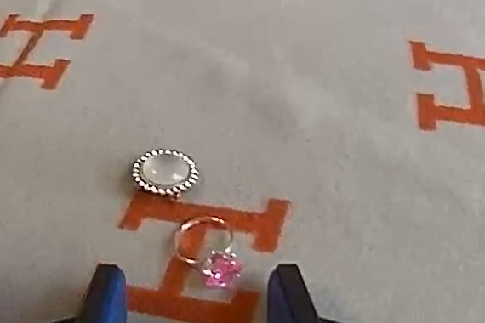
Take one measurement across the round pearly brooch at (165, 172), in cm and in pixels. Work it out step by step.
Actual span ~ 2.0 cm
Opposite edges: (132, 164), (198, 180)
Span in pixels = sqrt((198 - 132)**2 + (180 - 164)**2) = 68 px
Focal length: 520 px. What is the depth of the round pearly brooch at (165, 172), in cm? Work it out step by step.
Depth = focal length * actual span / span in pixels = 520 * 2.0 / 68 = 15.3 cm
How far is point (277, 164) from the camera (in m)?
0.156
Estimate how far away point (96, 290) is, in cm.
11.0
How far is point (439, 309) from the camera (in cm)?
12.0
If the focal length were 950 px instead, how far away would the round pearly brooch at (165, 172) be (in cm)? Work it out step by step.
Depth = focal length * actual span / span in pixels = 950 * 2.0 / 68 = 27.9 cm
